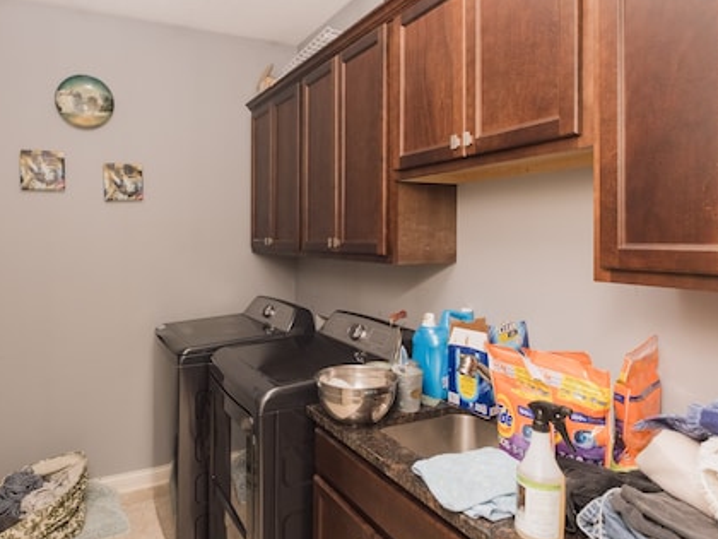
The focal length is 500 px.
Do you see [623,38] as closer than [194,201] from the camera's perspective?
Yes

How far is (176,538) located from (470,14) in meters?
2.41

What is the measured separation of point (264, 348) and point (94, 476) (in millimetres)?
1485

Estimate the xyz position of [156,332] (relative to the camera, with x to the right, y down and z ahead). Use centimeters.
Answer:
(-114, 36, 272)

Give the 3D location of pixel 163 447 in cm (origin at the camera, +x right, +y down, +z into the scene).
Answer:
(-118, 107, 289)

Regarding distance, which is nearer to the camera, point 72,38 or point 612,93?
point 612,93

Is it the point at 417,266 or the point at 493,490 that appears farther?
the point at 417,266

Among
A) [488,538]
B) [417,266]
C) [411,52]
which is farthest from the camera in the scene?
[417,266]

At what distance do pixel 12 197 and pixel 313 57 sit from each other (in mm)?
1734

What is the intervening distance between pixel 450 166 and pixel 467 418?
30.6 inches

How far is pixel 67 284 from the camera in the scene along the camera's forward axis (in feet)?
8.75

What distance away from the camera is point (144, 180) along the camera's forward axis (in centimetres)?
285

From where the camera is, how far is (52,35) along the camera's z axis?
261 centimetres

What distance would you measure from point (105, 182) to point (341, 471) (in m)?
2.17

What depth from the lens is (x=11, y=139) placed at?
2510mm

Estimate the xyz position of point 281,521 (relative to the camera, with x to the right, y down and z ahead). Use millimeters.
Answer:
(-258, 827, 1597)

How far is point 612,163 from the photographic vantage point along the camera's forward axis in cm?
110

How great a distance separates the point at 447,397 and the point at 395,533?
532 millimetres

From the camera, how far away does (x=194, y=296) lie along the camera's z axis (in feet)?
9.88

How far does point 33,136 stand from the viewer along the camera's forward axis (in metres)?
2.56

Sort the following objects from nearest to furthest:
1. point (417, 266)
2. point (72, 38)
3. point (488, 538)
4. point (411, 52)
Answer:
point (488, 538) < point (411, 52) < point (417, 266) < point (72, 38)

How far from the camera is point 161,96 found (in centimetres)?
289

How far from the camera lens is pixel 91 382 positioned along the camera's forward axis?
273 centimetres
